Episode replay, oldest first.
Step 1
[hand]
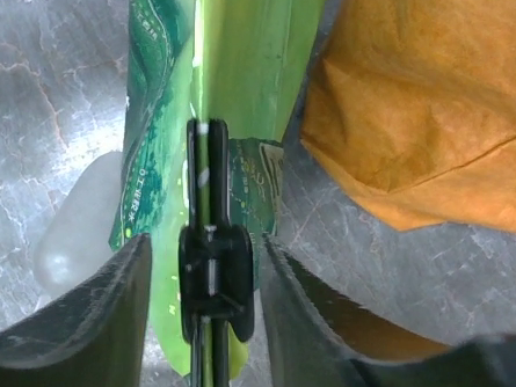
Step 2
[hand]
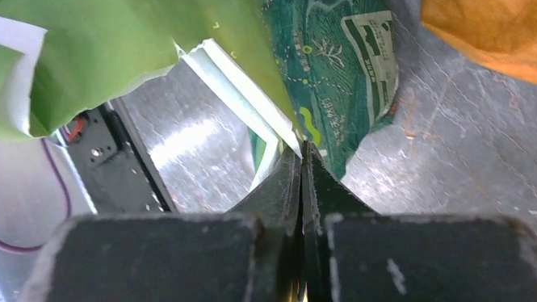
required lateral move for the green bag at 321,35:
right
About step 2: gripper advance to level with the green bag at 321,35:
0.069 m
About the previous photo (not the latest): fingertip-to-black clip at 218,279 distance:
0.016 m
